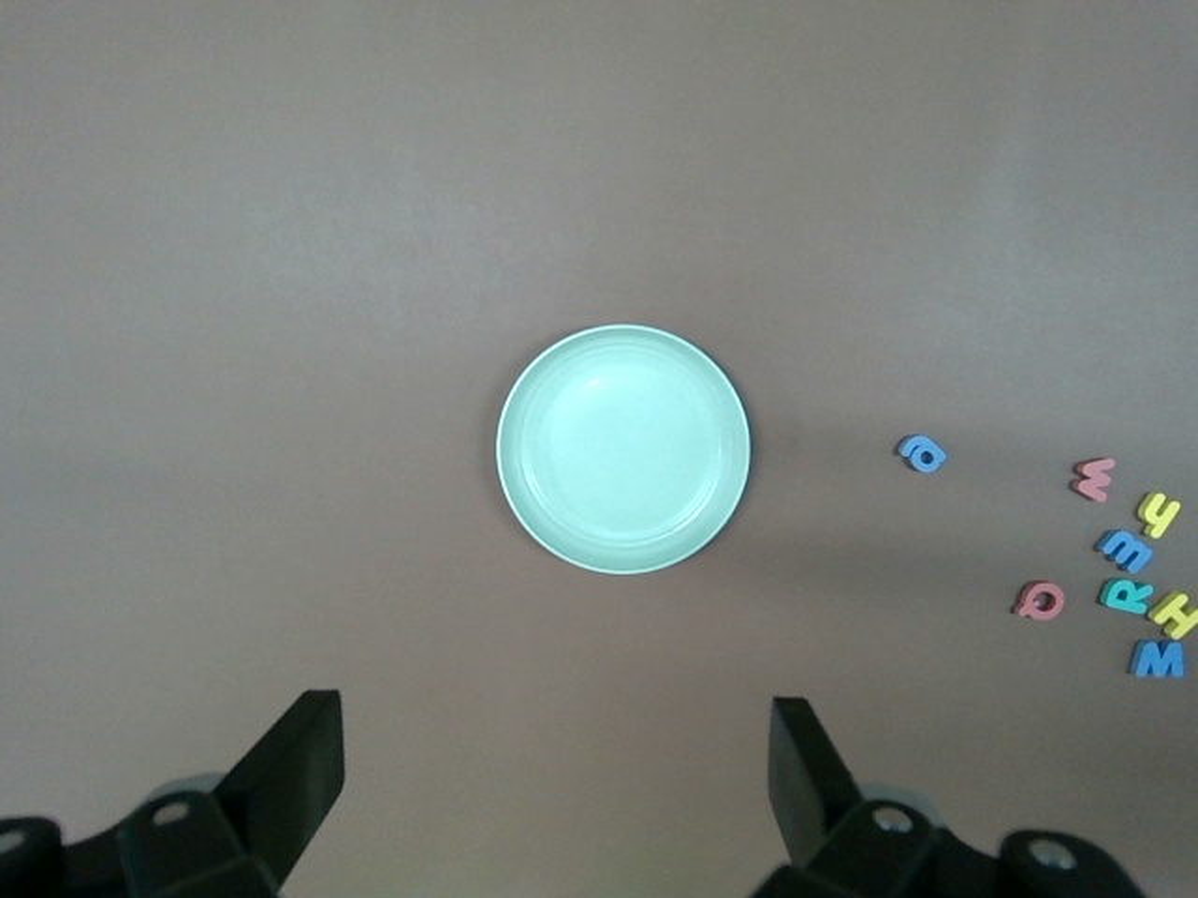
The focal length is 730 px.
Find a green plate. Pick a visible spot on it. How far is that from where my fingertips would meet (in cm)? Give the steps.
Where the fingertips would meet: at (559, 731), depth ≈ 16.4 cm
Green plate: at (622, 451), depth ≈ 59.5 cm
Forward = object depth - fingertip depth = 59.5 - 16.4 = 43.1 cm
Right of the fingertips ≈ 2.5 cm
Down from the fingertips ≈ -6.6 cm
Total distance = √(forward² + right² + down²) = √(43.1² + 2.5² + (-6.6)²) = 43.7 cm
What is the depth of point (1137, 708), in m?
0.618
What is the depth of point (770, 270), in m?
0.572
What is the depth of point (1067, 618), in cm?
60.8
